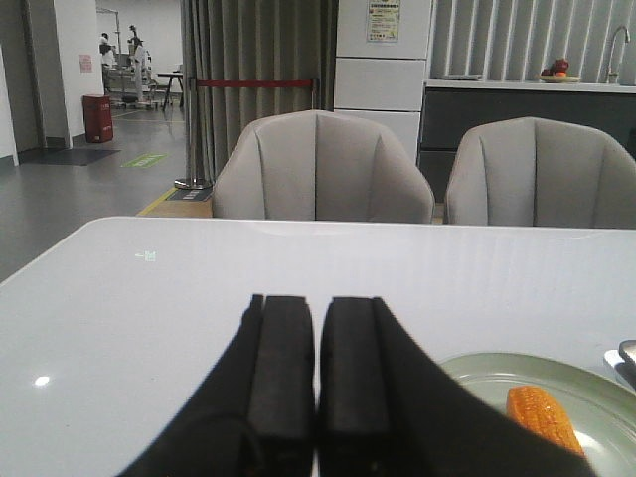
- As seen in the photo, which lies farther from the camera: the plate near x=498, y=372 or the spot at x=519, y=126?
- The spot at x=519, y=126
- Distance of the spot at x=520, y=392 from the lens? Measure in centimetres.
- Roughly 37.4 centimetres
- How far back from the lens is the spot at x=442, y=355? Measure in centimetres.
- Roughly 48.7 centimetres
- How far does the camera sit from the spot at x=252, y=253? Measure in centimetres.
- Roughly 72.9 centimetres
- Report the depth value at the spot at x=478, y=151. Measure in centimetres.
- Roughly 116.4 centimetres
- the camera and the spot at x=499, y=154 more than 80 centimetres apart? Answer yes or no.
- Yes
